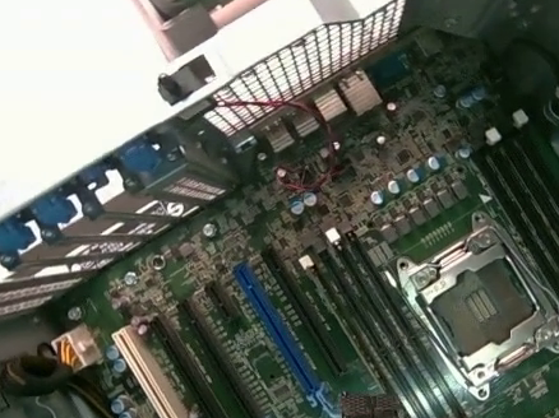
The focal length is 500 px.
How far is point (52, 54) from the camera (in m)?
0.335
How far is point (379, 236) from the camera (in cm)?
32.0
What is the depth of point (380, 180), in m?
0.322
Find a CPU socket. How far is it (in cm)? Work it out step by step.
Location: (484, 307)
Opposite edges: (449, 248), (520, 362)
Size in pixels = sqrt((520 - 449)^2 + (362 - 248)^2) = 134 px
True size: about 8.4 cm
Distance = focal length * true size / size in pixels = 500 * 8.4 / 134 = 31.3 cm
